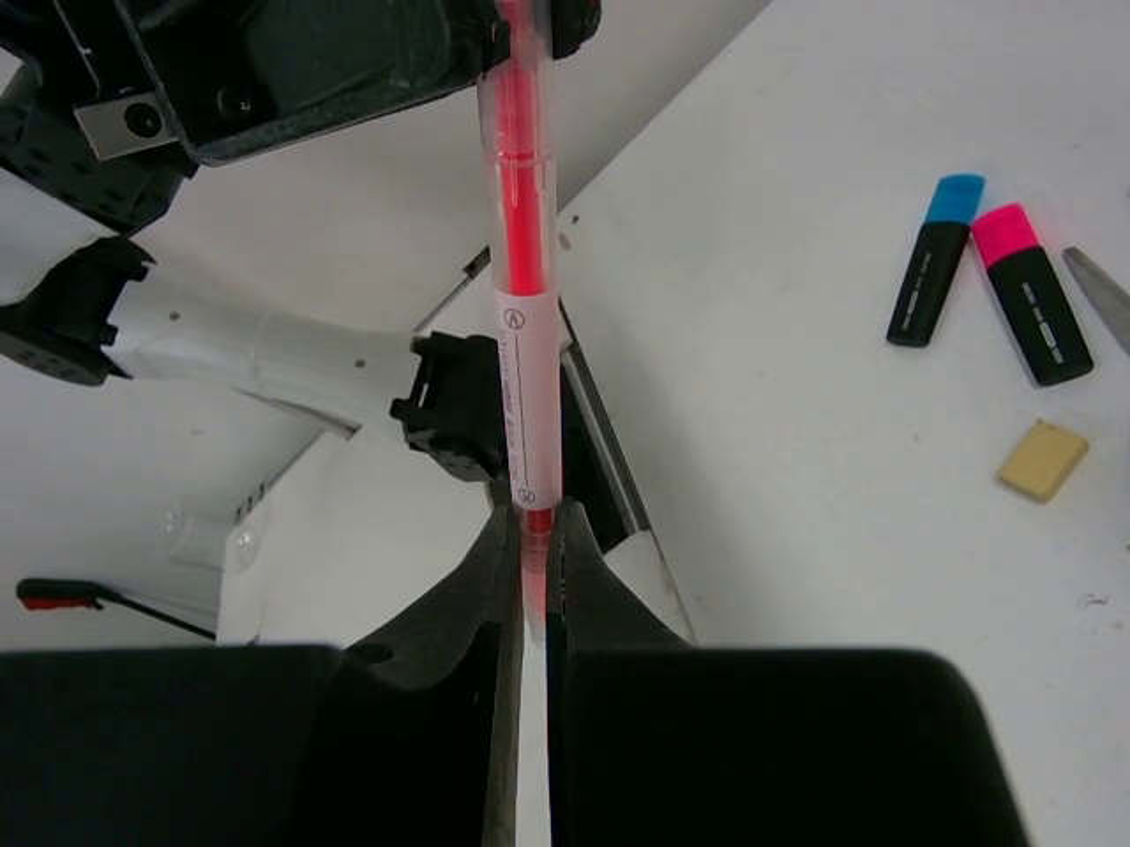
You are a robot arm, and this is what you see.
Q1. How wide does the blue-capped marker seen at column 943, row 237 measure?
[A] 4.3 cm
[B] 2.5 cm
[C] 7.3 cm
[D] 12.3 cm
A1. [B] 2.5 cm

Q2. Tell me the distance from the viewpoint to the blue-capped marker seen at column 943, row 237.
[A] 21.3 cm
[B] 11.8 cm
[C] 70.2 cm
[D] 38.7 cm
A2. [D] 38.7 cm

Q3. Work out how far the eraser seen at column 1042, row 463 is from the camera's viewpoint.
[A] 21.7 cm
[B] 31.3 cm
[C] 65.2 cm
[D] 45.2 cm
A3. [B] 31.3 cm

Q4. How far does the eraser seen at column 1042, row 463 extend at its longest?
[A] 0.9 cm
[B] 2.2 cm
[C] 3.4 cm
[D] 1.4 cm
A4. [C] 3.4 cm

